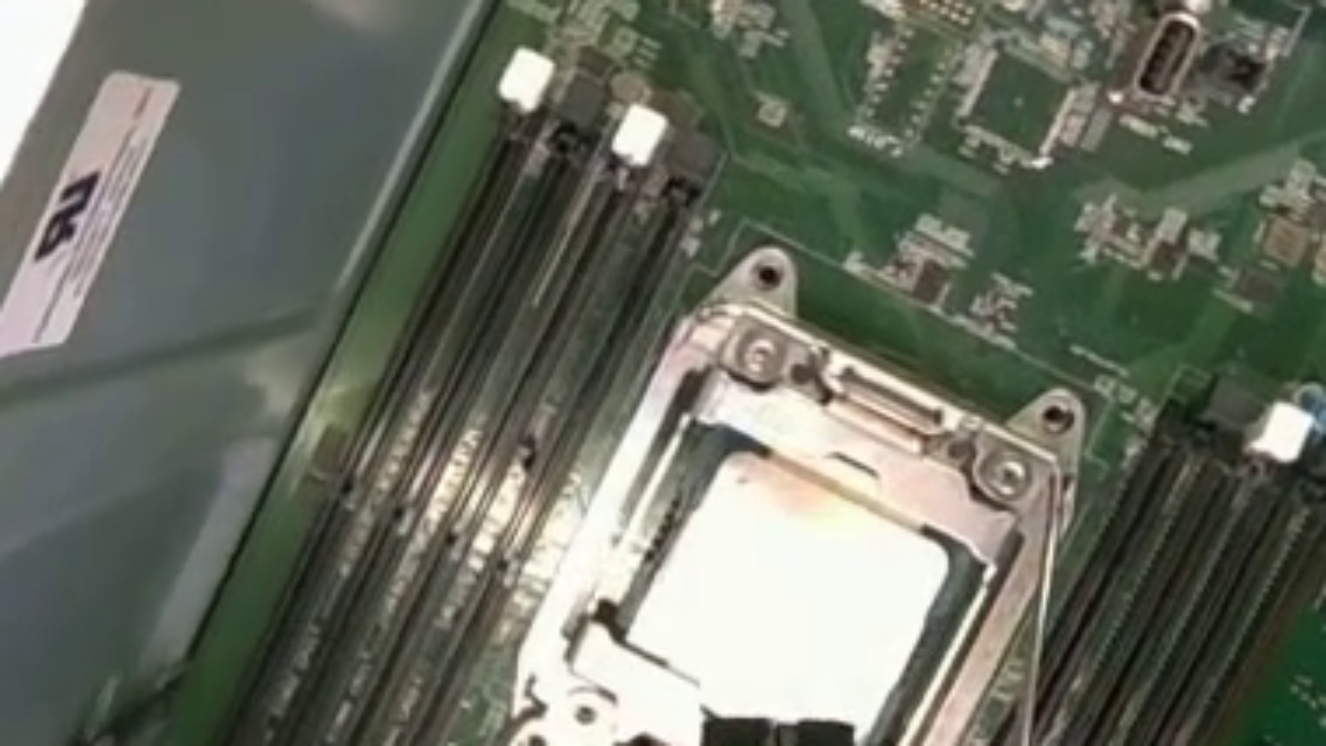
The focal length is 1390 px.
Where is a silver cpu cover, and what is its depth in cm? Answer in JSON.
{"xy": [813, 537], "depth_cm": 23.4}
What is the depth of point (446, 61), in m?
0.23
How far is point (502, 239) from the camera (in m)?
0.24
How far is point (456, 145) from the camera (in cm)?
24.4
